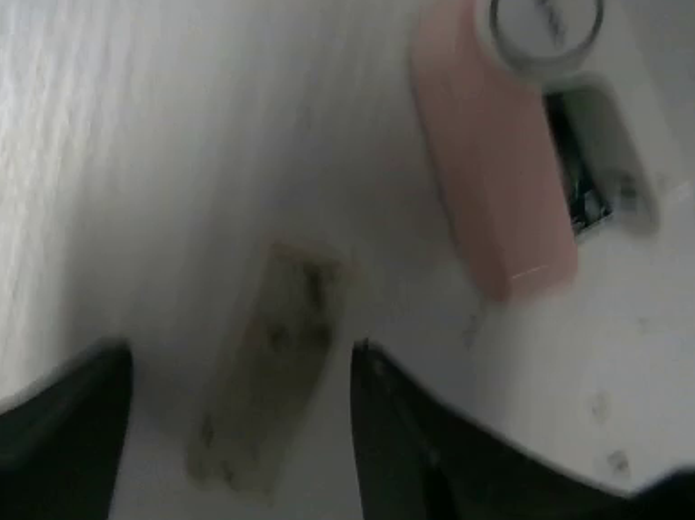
- pixel (455,390) / pixel (513,132) distance (inches): 2.5
- point-to-point distance pixel (645,479)–pixel (538,46) (inches): 4.5
- pixel (179,121) camera range (inches): 5.6
- depth reading for pixel (394,38) (inches): 5.9
- pixel (455,390) depth estimate (inches): 6.5
- range pixel (602,374) to pixel (179,121) (inches): 4.5
- farther-by pixel (645,479) vs pixel (538,46) (inches): 2.1
